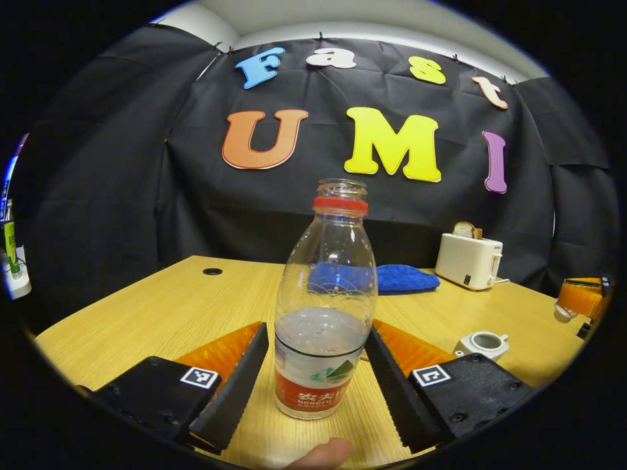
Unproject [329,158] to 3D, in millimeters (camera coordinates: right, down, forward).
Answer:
(52, -284, 645)

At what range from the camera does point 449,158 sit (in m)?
0.605

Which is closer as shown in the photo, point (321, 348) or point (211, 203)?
point (321, 348)

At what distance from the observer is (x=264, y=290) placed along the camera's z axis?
1.398ft

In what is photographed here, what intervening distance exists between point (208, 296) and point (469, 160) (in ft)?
3.154

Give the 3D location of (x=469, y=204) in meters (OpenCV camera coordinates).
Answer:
(0.583, -0.135, 0.616)

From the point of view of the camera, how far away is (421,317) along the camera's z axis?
0.313 metres

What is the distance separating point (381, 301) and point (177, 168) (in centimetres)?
80.8

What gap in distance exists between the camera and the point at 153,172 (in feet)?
1.863

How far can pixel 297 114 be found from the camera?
63.5 cm

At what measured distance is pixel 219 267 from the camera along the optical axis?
1.827ft

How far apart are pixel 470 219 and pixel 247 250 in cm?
81.6

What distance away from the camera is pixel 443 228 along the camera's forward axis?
637 millimetres

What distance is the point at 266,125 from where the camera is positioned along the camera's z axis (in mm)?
634

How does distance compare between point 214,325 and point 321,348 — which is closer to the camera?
point 321,348

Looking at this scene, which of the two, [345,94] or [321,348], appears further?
[345,94]

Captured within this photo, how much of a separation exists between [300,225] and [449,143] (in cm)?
66.3
